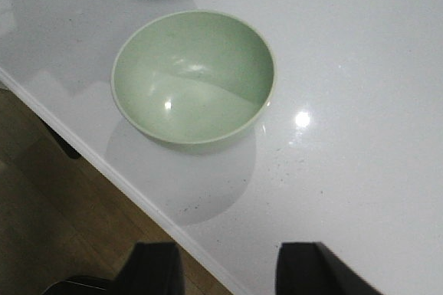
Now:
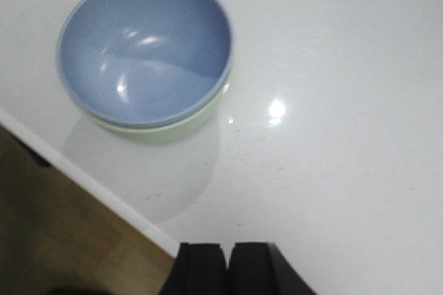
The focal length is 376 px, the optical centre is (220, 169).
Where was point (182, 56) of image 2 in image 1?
[226, 79]
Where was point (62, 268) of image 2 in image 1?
[83, 257]
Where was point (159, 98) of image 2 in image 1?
[201, 118]
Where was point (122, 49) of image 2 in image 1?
[170, 69]
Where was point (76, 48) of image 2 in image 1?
[129, 68]
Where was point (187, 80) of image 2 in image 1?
[229, 102]
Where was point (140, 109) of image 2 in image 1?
[182, 128]
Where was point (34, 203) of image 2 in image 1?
[62, 192]
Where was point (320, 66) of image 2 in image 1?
[361, 97]
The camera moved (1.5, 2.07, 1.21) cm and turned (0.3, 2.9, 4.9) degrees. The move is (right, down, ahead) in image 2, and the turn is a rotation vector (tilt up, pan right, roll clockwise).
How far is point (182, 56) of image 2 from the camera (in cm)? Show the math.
Match in image 1: (226, 79)
Lens distortion: small
Corrected for the turn = (226, 79) rotated by (-0.3, -2.9, -4.9) degrees = (199, 82)
Parallax in y = 82 − 56 = 26 px
Pixels from centre = 82 − 169 = -87 px
Depth = (focal length × move down − pixels from centre × move ahead) / parallax = (376 × 2.07 − (-87) × 1.21) / 26 = (778.32 − (-105.27)) / 26 = 883.59 / 26 = 34.0 cm
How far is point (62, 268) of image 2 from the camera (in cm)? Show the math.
Match in image 1: (83, 257)
Lens distortion: small
Corrected for the turn = (83, 257) rotated by (-0.3, -2.9, -4.9) degrees = (69, 273)
Parallax in x = 69 − 62 = 7 px, too small to triangulate
Estimated depth ≈ 111.4 cm
